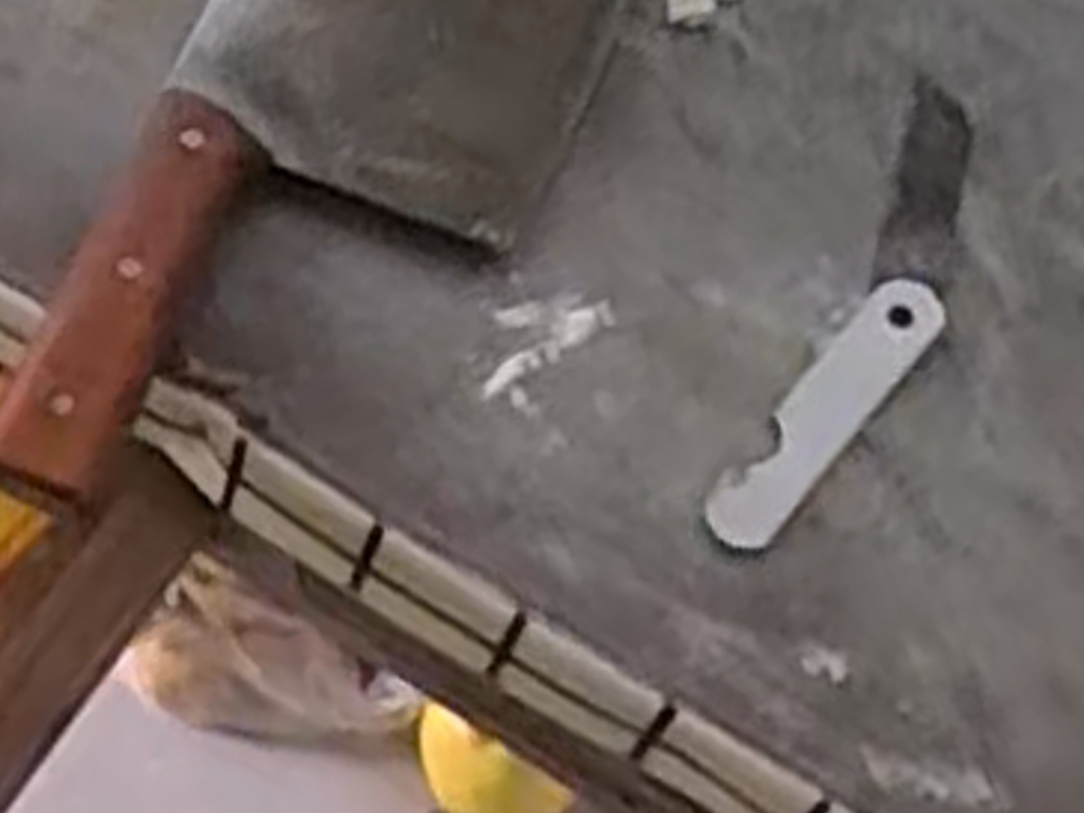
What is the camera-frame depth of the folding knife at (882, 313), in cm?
53.3
